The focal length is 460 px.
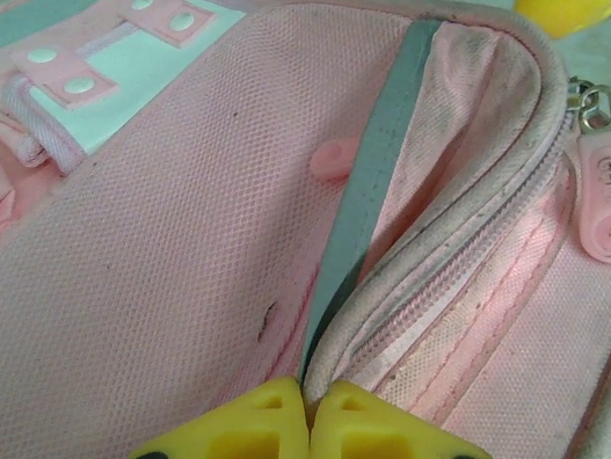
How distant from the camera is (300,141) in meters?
0.155

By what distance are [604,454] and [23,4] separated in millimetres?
307

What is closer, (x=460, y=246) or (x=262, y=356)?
(x=460, y=246)

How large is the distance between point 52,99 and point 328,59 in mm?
126

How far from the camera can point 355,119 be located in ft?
0.482

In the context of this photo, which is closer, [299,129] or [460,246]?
[460,246]

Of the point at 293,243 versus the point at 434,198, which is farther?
the point at 293,243

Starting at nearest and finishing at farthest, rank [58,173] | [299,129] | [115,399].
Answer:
[115,399], [299,129], [58,173]

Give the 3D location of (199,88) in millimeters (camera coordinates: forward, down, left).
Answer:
(176, -54, 40)

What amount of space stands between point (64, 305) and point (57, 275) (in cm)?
1.1

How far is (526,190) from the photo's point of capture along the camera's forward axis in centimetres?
10.4

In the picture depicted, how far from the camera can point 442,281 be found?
0.101m

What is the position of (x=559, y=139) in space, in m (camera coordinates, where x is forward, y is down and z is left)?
(0.103, -0.020, -0.058)

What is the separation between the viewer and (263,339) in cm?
13.0

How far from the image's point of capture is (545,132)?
4.03 inches

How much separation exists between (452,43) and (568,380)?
94 millimetres

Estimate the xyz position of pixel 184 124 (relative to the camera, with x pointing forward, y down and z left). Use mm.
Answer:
(170, -39, 45)

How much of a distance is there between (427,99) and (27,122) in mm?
166

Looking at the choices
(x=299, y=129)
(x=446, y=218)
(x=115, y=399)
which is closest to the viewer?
(x=446, y=218)

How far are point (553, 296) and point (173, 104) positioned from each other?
0.479 feet

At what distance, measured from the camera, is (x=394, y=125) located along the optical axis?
122 millimetres

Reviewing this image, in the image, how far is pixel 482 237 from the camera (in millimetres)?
103

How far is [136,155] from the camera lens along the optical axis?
0.546 feet
